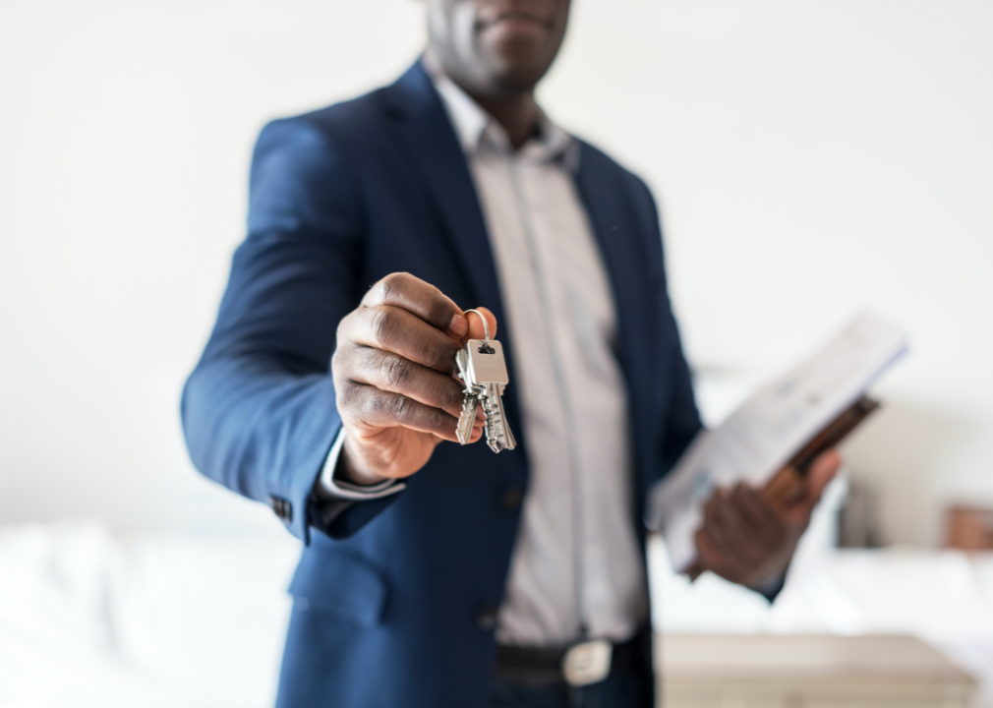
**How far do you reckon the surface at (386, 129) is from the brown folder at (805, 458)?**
about 528 millimeters

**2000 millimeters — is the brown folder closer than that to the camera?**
yes

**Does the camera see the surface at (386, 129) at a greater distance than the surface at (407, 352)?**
yes

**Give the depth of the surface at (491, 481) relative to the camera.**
about 803 millimeters

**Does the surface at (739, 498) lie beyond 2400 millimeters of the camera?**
no

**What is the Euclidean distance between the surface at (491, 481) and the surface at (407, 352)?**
about 315 millimeters

